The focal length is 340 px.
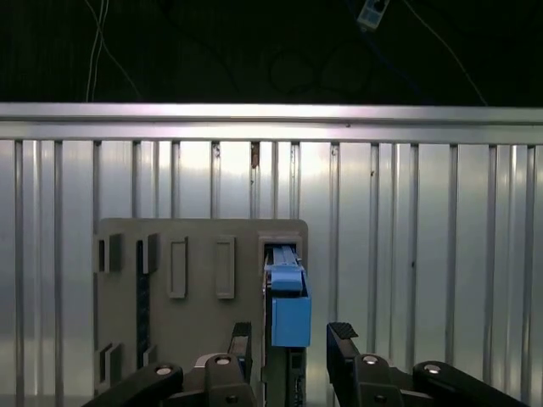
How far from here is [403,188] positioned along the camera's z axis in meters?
0.340

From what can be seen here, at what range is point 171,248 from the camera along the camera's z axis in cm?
32.3

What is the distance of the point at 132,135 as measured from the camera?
13.30 inches

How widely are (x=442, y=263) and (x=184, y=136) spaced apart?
0.956 ft

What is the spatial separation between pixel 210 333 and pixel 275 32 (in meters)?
1.066

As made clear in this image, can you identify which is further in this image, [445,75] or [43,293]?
[445,75]

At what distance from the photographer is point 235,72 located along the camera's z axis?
112.3 cm

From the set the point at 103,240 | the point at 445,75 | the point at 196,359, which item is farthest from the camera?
the point at 445,75

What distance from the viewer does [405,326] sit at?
1.122 ft

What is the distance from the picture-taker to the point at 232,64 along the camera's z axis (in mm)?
1124

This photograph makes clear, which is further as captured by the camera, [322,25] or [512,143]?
[322,25]

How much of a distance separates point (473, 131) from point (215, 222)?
0.897 ft

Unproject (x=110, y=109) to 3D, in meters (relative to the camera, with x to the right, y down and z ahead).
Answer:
(-0.160, -0.098, 0.336)

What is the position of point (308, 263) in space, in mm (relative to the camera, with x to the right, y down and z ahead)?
(39, 56, 340)

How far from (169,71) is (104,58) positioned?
9.10 inches

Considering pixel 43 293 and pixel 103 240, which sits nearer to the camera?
pixel 103 240

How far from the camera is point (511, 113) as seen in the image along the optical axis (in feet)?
1.096

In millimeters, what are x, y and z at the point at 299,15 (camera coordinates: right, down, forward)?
(102, -642, 1119)

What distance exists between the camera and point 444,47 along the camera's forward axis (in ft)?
3.656

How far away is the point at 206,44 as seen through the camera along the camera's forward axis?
1126 millimetres

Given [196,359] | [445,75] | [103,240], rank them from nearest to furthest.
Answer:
[103,240] < [196,359] < [445,75]

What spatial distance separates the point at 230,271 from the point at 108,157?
6.66 inches

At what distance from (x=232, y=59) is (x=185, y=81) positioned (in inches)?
6.81
